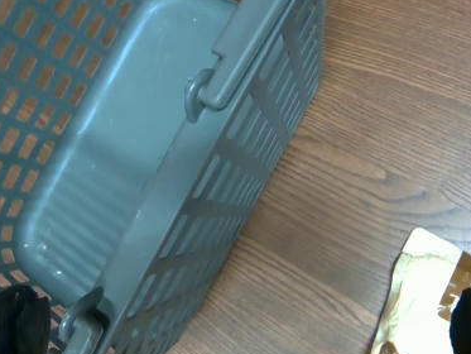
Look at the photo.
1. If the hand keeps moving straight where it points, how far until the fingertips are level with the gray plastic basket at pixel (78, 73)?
around 36.5 centimeters
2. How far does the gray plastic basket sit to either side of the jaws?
17.2 centimeters to the left
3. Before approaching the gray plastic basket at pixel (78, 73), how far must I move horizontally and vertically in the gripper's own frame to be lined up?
17.2 centimeters to the left; 3.2 centimeters down
